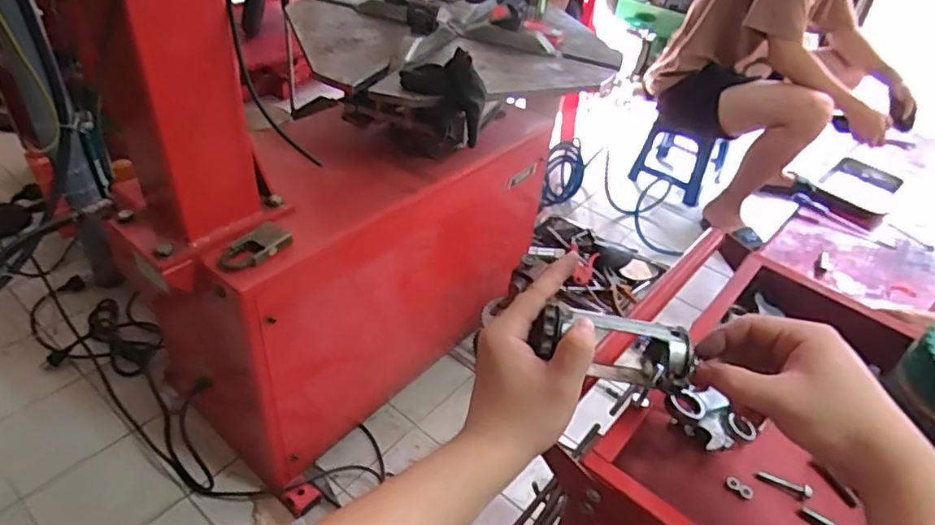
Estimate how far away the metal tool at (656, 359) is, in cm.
43.8
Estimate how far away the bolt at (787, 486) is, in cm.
47.6
